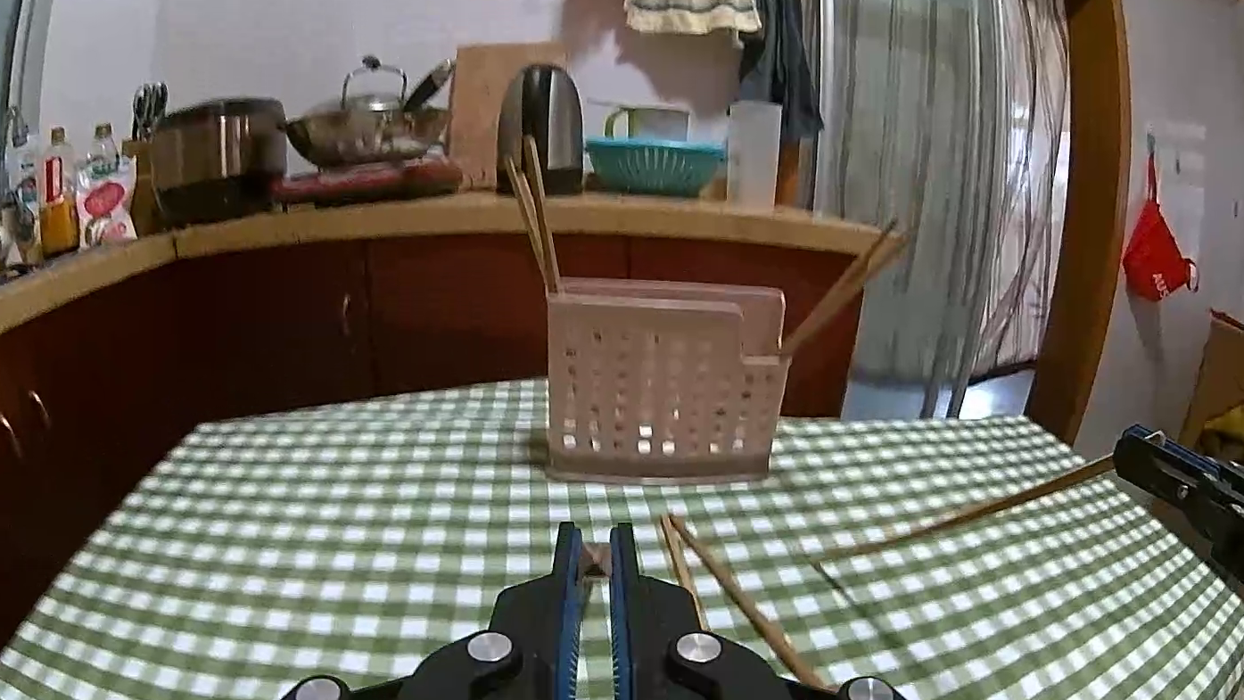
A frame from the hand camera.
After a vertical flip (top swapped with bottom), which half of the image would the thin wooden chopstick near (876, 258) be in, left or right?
Right
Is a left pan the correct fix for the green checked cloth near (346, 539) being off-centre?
Yes
